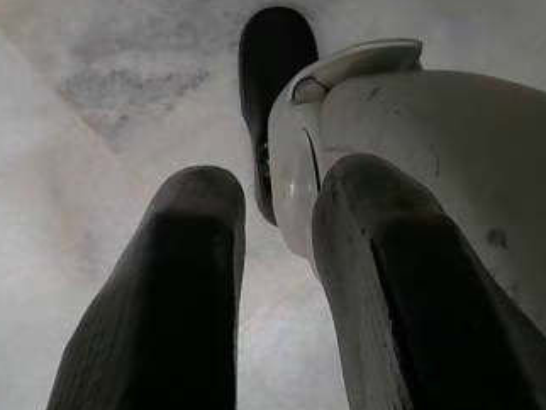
- Is point (119, 297) set back farther from the camera than point (199, 83)?
A: No
B: Yes
- A: No
- How far is point (5, 22) to point (77, 12)?
A: 3.2 cm
B: 13.3 cm
C: 1.6 cm
D: 6.6 cm
- D: 6.6 cm
- i need the depth for point (5, 349)
A: 67.4 cm
B: 104.7 cm
C: 43.4 cm
D: 28.0 cm
- A: 67.4 cm
- Point (119, 297) is how far from point (39, 188)?
A: 60.1 cm
B: 28.9 cm
C: 125.2 cm
D: 13.9 cm
- A: 60.1 cm
- Tell me the distance from the viewpoint to point (246, 61).
A: 13.5 cm
B: 28.7 cm
C: 60.8 cm
- C: 60.8 cm
- How far from the camera would you say point (39, 188) is?
A: 63.5 cm
B: 44.6 cm
- A: 63.5 cm
- Along the viewing direction, how far away is point (77, 12)?
A: 59.5 cm
B: 32.6 cm
- A: 59.5 cm
- how far away is point (5, 22) from the camera in this shot
A: 87.4 cm
B: 40.4 cm
C: 59.4 cm
- C: 59.4 cm
